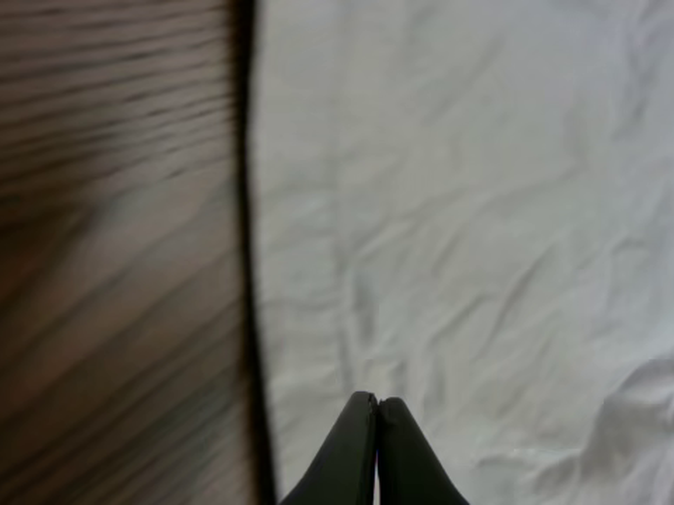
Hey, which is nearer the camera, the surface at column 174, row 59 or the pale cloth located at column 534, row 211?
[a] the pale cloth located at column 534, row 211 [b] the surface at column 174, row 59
b

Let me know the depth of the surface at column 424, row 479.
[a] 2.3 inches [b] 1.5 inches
a

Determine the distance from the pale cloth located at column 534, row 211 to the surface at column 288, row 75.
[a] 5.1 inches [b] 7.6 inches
a

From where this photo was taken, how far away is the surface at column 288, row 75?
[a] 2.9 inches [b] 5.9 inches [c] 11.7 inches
b

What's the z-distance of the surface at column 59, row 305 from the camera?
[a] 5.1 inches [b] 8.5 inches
a

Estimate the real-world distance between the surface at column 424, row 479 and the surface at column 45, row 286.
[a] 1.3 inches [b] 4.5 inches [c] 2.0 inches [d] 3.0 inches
b

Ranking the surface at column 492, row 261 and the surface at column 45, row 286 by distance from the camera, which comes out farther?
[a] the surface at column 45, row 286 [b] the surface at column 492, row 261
b

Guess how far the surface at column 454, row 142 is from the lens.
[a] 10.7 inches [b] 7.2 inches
b

